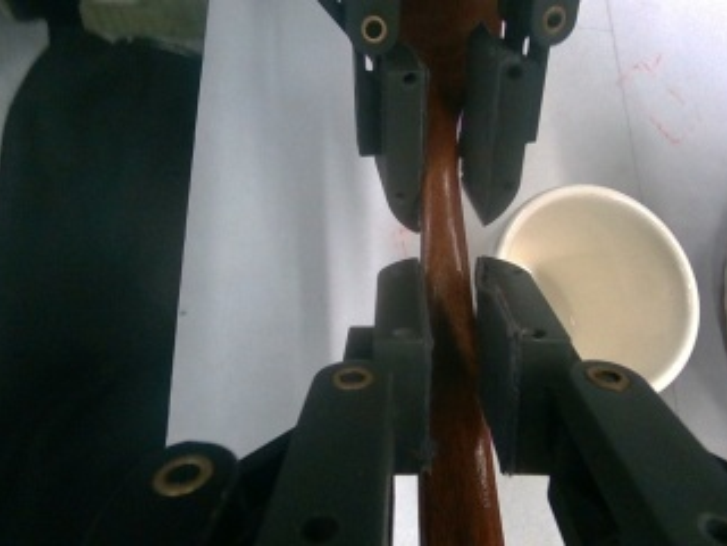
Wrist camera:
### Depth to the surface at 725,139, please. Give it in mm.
About 236 millimeters.

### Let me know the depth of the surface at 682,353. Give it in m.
About 0.129 meters.

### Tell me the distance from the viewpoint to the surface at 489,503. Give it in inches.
About 3.1 inches.

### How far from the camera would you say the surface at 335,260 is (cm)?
About 20.0 centimeters.

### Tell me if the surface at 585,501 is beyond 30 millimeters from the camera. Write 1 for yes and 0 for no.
1

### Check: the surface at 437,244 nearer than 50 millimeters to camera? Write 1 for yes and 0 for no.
0

